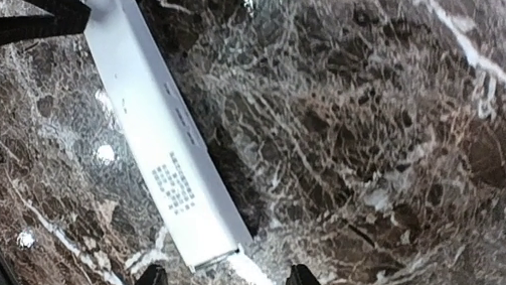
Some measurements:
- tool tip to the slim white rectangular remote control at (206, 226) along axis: 0.046 m.
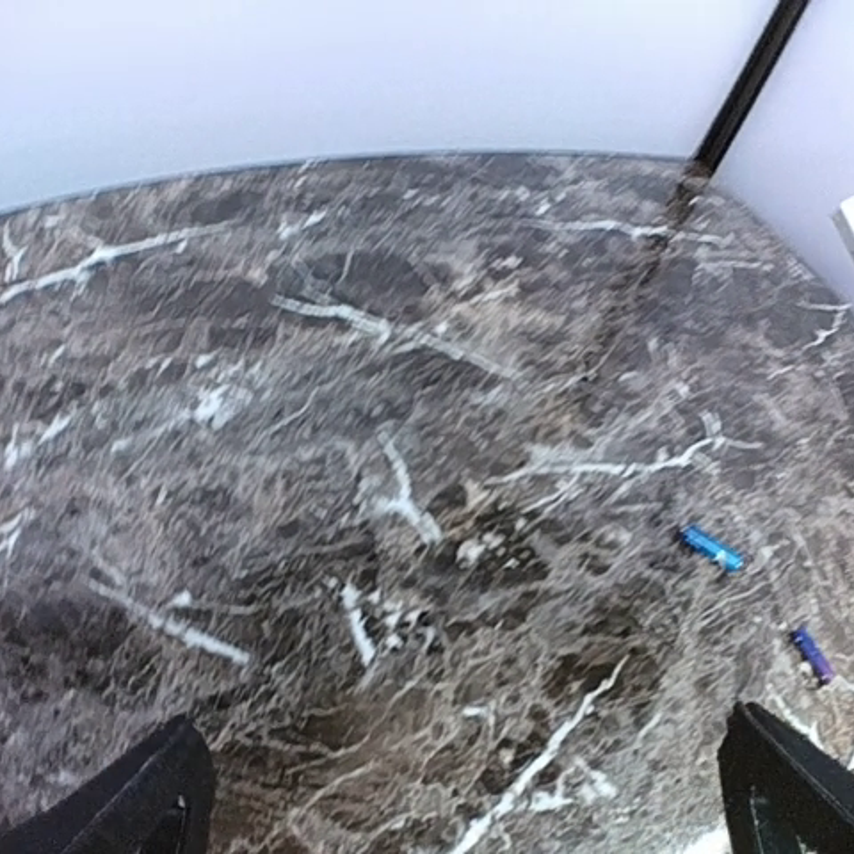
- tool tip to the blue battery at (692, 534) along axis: 0.229 m.
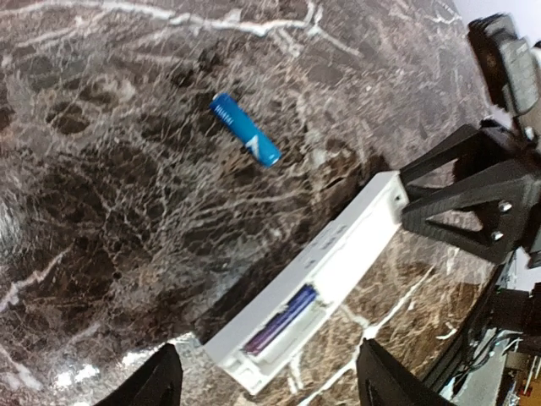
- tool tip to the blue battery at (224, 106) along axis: 0.072 m.
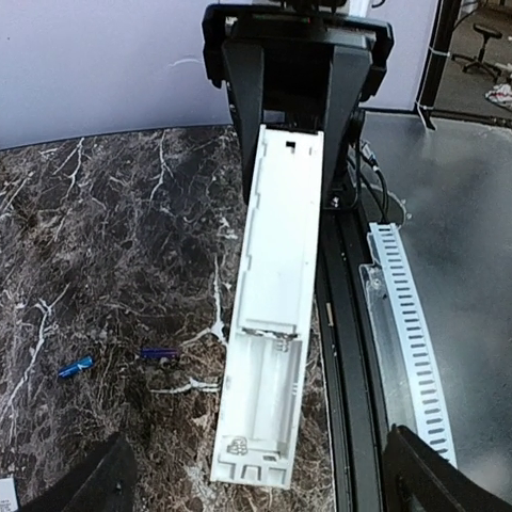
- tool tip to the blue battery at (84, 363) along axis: 0.217 m.
